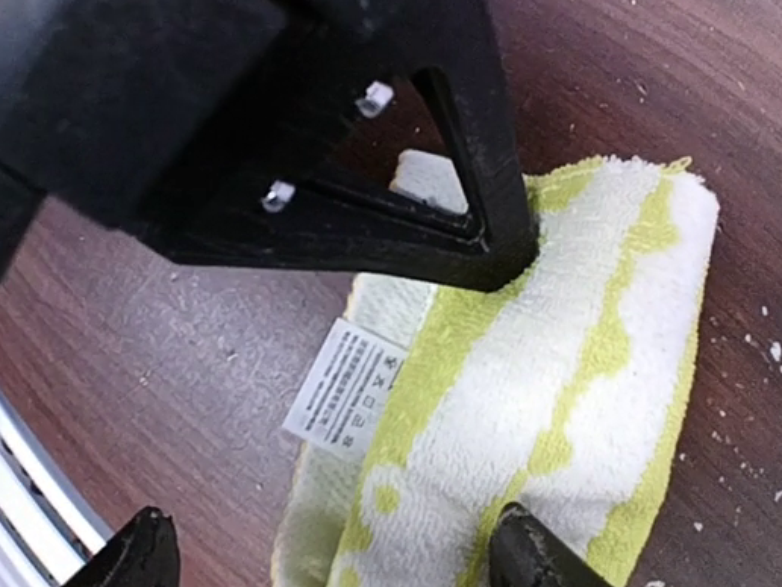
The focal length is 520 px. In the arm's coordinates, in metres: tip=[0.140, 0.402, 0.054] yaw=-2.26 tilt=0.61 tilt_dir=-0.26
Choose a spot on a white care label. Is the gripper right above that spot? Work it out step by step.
White care label: pixel (337, 408)
Going straight down, the gripper lands at: (343, 520)
Error right in the picture ~ -0.004 m
Error up in the picture ~ 0.022 m
Picture right, in the arm's axes = (cos(yaw), sin(yaw)) = (cos(-2.26), sin(-2.26)) = (-0.636, -0.772)
Picture up, in the arm's axes = (-sin(yaw), cos(yaw)) = (0.772, -0.636)
Move = error right * picture right + error up * picture up = -0.004 * (-0.636, -0.772) + 0.022 * (0.772, -0.636) = (0.020, -0.011) m
Goal = tip + move = (0.140, 0.402) + (0.020, -0.011) = (0.160, 0.391) m
Distance to move = sqrt(0.020**2 + (-0.011)**2) = 0.023 m
Lined up (within 0.02 m)? 0.023 >= 0.02, so no
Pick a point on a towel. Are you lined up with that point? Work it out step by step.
Towel: pixel (538, 396)
Going straight down, the gripper lands at: (343, 520)
Error right in the picture ~ 0.040 m
Error up in the picture ~ 0.027 m
Picture right, in the arm's axes = (cos(yaw), sin(yaw)) = (cos(-2.26), sin(-2.26)) = (-0.636, -0.772)
Picture up, in the arm's axes = (-sin(yaw), cos(yaw)) = (0.772, -0.636)
Move = error right * picture right + error up * picture up = 0.040 * (-0.636, -0.772) + 0.027 * (0.772, -0.636) = (-0.005, -0.048) m
Goal = tip + move = (0.140, 0.402) + (-0.005, -0.048) = (0.135, 0.354) m
Distance to move = sqrt((-0.005)**2 + (-0.048)**2) = 0.048 m
Lined up (within 0.02 m)? 0.048 >= 0.02, so no
